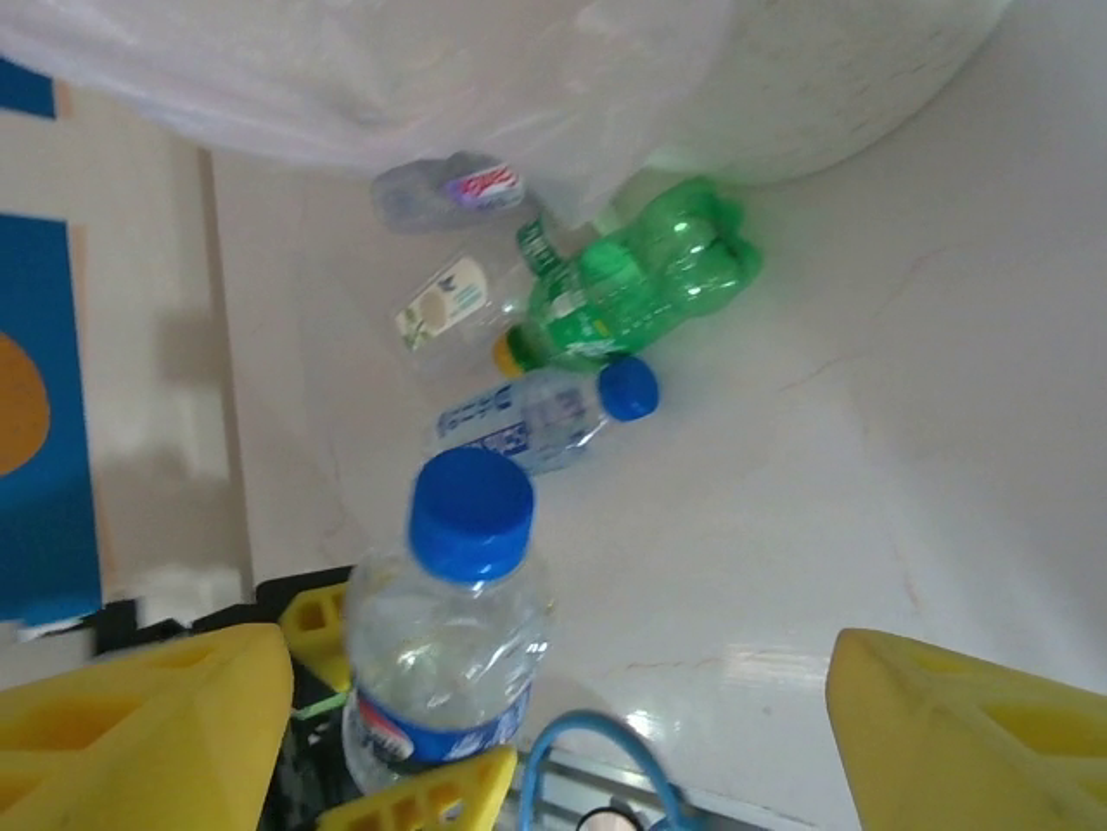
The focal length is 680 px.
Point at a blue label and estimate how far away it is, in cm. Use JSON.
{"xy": [398, 740], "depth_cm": 19.4}
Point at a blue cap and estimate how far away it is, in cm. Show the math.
Position in the image: (474, 497)
Edge pixels: (460, 582), (482, 449)
Apparent size = sqrt((482 - 460)^2 + (582 - 449)^2) = 135 px
True size ≈ 3.2 cm
Distance = focal length * true size / apparent size = 680 * 3.2 / 135 = 16.1 cm
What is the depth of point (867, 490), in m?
0.306
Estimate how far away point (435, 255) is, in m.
0.502
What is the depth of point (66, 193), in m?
0.717
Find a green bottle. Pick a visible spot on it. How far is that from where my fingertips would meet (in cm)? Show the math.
Where the fingertips would meet: at (559, 658), depth ≈ 9.4 cm
Green bottle: at (675, 267), depth ≈ 30.6 cm
Ahead = object depth - fingertip depth = 30.6 - 9.4 = 21.2 cm
Right of the fingertips ≈ 5.5 cm
Down from the fingertips ≈ -10.0 cm
Total distance = sqrt(ahead^2 + right^2 + down^2) = sqrt(21.2^2 + 5.5^2 + (-10.0)^2) = 24.1 cm
